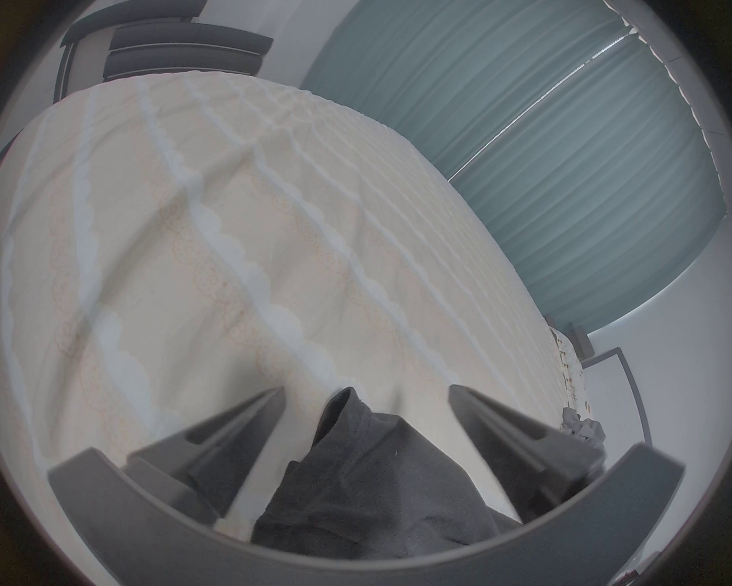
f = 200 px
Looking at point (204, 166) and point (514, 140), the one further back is point (514, 140).
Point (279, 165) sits 16.6cm from the camera.
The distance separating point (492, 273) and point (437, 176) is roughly 53.6cm.
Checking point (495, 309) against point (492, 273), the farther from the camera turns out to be point (492, 273).
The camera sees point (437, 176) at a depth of 75.0cm.
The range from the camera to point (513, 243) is 122.0cm.
